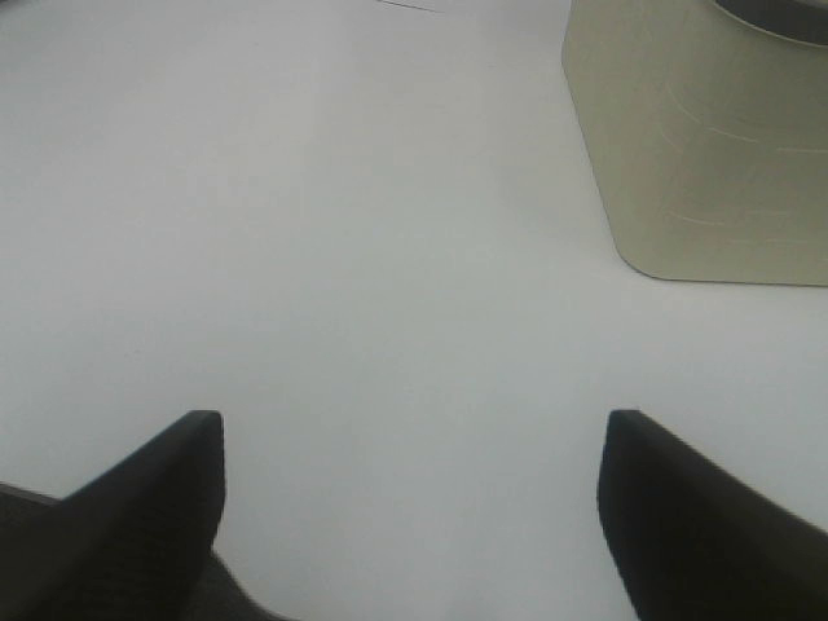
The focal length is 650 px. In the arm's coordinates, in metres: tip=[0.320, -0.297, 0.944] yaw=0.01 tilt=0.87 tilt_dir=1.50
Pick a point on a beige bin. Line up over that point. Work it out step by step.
Beige bin: pixel (705, 144)
Going straight down, the gripper lands at: (359, 571)
Gap right in the picture ≈ 0.187 m
Gap up in the picture ≈ 0.220 m
Picture right, in the arm's axes = (cos(yaw), sin(yaw)) = (cos(0.01), sin(0.01)) = (1.000, 0.010)
Picture up, in the arm's axes = (-sin(yaw), cos(yaw)) = (-0.010, 1.000)
Move = gap right × picture right + gap up × picture up = 0.187 × (1.000, 0.010) + 0.220 × (-0.010, 1.000) = (0.185, 0.222) m
Target = tip + move = (0.320, -0.297) + (0.185, 0.222) = (0.505, -0.075) m
Distance to move = √(0.185² + 0.222²) = 0.289 m
Lined up already (within 0.02 m)? 0.289 ≥ 0.02, so no
